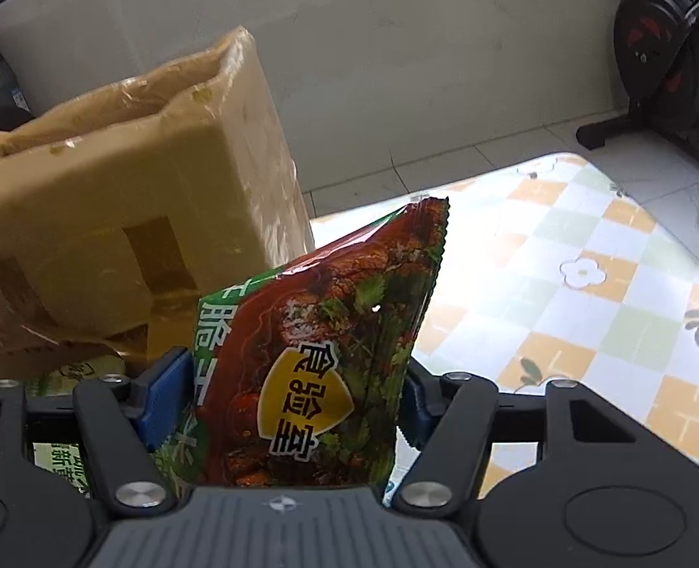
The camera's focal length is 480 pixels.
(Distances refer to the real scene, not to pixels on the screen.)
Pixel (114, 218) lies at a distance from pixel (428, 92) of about 140.7 centimetres.
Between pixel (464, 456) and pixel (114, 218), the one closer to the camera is pixel (464, 456).
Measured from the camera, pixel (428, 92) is 146.2 centimetres away.
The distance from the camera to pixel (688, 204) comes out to 112.6 centimetres.
